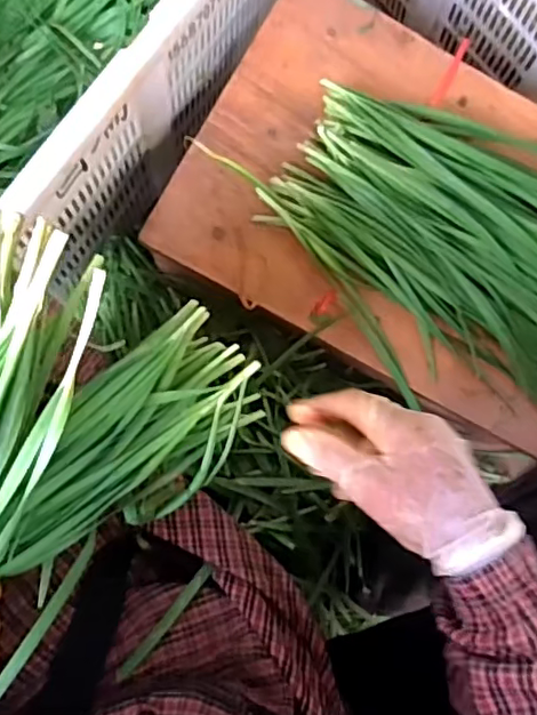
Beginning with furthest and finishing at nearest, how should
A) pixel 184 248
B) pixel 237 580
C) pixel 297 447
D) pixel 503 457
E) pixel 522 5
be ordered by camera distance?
pixel 503 457 > pixel 522 5 > pixel 184 248 > pixel 237 580 > pixel 297 447

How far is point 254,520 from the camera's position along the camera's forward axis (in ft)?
2.121

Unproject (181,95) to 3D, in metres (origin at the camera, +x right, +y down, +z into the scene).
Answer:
(-0.094, -0.288, 0.744)

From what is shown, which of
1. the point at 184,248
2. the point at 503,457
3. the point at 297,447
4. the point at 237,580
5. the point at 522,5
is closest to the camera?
the point at 297,447

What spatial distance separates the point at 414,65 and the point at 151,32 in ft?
0.861

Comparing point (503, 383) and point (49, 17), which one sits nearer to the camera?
point (503, 383)

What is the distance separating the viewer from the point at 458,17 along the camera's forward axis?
823 mm

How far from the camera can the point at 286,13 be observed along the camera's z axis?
663 mm

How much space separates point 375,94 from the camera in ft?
2.179

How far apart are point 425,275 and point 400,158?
11.1 centimetres

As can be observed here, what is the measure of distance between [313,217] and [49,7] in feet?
1.373

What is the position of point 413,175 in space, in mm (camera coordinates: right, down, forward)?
(135, -167, 605)

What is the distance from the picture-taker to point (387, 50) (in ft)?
2.181

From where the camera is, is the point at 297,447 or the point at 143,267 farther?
the point at 143,267

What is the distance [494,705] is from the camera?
1.145ft

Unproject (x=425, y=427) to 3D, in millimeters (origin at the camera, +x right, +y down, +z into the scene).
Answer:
(98, 44, 396)

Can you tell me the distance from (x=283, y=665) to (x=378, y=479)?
0.554 feet

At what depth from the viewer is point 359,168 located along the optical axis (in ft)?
2.001

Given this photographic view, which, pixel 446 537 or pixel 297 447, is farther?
pixel 297 447

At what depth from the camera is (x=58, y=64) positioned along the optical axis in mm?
758

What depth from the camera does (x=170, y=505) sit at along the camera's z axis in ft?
1.429

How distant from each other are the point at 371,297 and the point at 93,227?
32.7 cm

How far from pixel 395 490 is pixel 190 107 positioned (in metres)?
0.574
